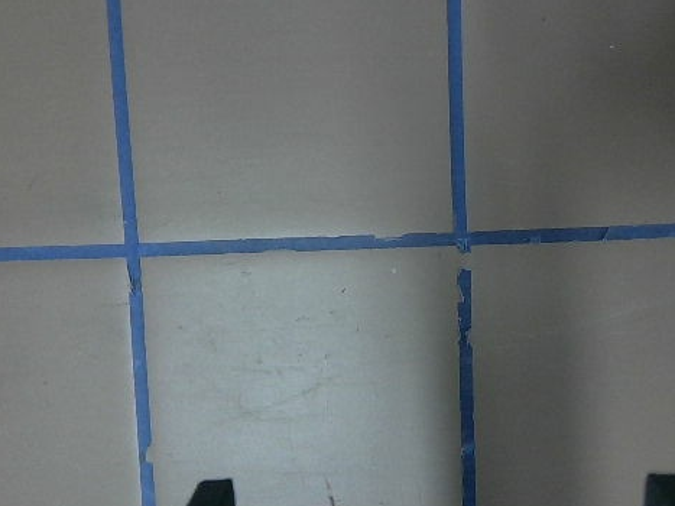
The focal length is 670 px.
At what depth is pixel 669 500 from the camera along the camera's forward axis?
5.05 inches

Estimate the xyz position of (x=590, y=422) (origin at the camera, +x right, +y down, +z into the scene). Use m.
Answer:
(0.186, 0.125, 0.482)

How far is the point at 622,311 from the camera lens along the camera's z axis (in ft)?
1.548

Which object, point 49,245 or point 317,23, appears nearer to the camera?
point 317,23

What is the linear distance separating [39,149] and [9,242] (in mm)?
72

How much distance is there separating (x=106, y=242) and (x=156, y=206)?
0.046 metres

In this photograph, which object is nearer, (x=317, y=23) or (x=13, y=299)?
(x=317, y=23)

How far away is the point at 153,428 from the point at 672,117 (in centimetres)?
43.9

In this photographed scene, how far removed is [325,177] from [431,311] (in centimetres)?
12.4

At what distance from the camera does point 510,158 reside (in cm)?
46.8

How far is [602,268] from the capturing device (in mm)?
470

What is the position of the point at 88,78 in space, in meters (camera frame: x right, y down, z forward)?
(-0.176, -0.124, 0.489)

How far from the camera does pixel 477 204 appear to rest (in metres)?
0.473

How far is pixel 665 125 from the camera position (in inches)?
17.96

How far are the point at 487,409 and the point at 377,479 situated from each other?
0.097 metres

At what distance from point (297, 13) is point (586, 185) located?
238 millimetres

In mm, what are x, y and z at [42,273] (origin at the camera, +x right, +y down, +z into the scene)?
(-215, 15, 506)

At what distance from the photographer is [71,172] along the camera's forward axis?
49.7cm

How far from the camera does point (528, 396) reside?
0.484 meters

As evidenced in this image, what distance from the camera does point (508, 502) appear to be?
19.40 inches

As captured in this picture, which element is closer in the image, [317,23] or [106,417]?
[317,23]
